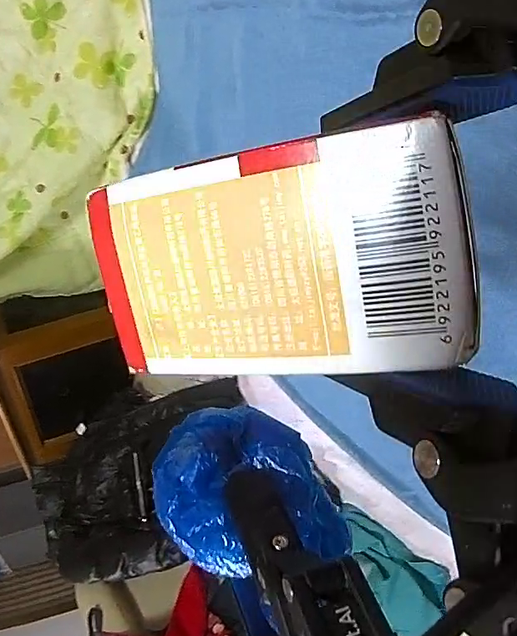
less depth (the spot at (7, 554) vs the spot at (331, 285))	spot at (331, 285)
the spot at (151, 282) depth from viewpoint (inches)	4.4
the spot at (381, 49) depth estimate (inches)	15.4
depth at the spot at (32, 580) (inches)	154.1
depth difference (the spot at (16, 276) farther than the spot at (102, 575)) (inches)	9.3
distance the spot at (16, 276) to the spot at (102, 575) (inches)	29.3
